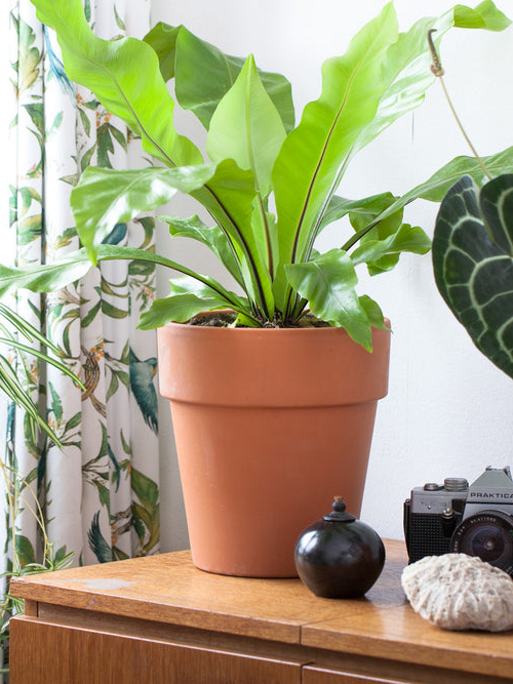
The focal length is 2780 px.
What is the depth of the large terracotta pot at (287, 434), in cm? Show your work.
Endpoints: (276, 329), (276, 578)
True span ≈ 21.5 cm
Apparent span = 578 − 329 = 249 px
Depth = focal length × true span ÷ apparent span = 2780 × 21.5 ÷ 249 = 240.0 cm
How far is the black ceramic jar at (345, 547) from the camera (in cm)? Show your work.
Endpoints: (308, 526), (371, 587)
True span ≈ 7.3 cm
Apparent span = √((371 − 308)² + (587 − 526)²) = 88 px
Depth = focal length × true span ÷ apparent span = 2780 × 7.3 ÷ 88 = 230.6 cm
